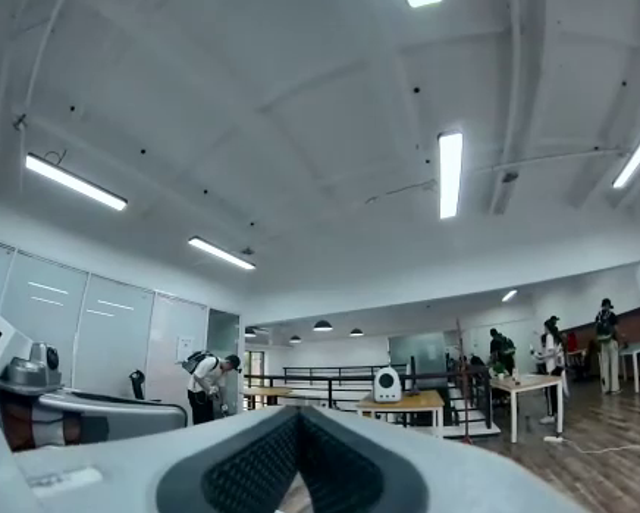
In camera coordinates, the surface at 429,275 has a depth of 3.45 m.
As far as I can tell, the surface at 377,125 is 2.34 m from the camera.
The distance from the surface at 301,290 to the surface at 429,275 is 2.36 m.
Looking through the camera, the surface at 301,290 is about 4.36 m away.
As the crow flies, the surface at 332,124 to the surface at 135,353 is 3.95 m.
In camera coordinates, the surface at 332,124 has a depth of 2.33 m.
The surface at 110,193 sits 1.75 m from the camera.
